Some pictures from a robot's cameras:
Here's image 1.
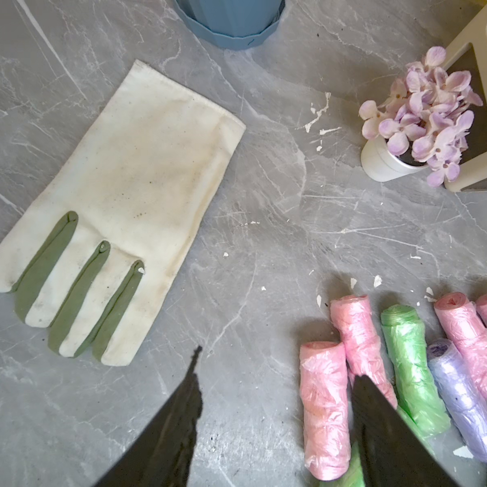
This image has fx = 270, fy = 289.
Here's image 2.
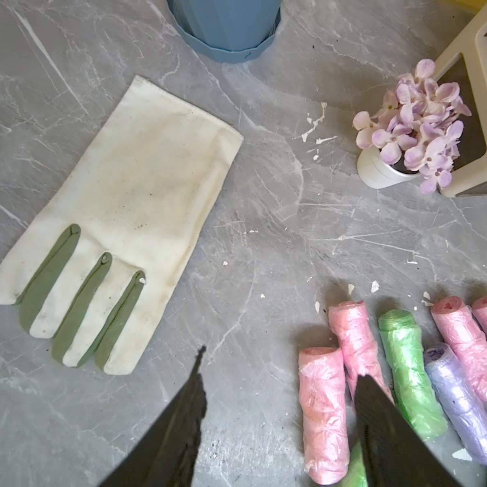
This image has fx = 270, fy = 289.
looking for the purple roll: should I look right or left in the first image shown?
right
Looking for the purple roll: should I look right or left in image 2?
right
